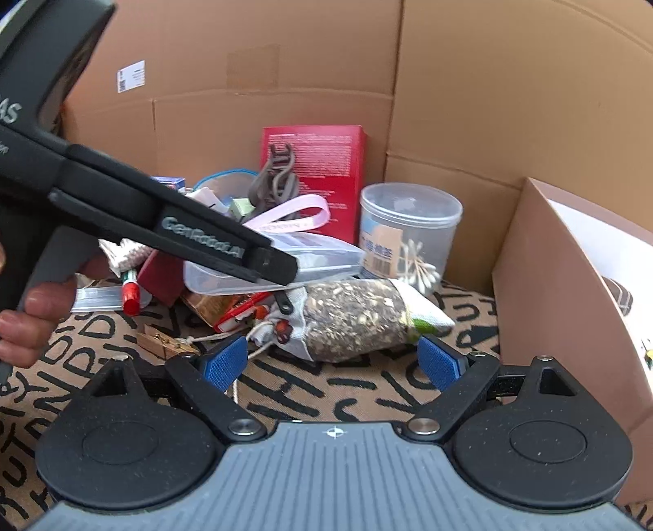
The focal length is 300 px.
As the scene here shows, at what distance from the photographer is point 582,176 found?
0.227 metres

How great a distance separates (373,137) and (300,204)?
0.424ft

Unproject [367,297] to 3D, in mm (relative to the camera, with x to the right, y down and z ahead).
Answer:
(21, 23, 206)

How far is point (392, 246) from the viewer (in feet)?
0.817

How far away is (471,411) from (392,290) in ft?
0.496

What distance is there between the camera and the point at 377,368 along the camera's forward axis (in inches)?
8.20

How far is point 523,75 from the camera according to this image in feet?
0.674

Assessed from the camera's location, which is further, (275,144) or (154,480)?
(275,144)

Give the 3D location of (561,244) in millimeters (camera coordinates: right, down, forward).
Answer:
(143, -12, 155)

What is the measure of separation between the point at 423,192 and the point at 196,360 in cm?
24.8

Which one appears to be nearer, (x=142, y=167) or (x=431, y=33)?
(x=431, y=33)

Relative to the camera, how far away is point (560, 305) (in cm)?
13.9

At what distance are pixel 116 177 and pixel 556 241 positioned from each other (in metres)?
0.232

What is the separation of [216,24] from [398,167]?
0.286 meters

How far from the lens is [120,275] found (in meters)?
0.216

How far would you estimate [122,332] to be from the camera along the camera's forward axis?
0.209 meters

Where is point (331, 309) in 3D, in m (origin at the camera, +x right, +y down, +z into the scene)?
(-0.003, 0.029, 0.199)

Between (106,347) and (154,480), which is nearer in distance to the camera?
(154,480)

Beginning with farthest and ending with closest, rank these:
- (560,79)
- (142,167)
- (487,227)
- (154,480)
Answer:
(142,167), (487,227), (560,79), (154,480)

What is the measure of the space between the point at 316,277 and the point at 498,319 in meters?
0.171

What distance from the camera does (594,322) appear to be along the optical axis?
0.328ft

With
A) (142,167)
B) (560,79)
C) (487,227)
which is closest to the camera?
(560,79)

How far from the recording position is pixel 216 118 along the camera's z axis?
0.329 meters
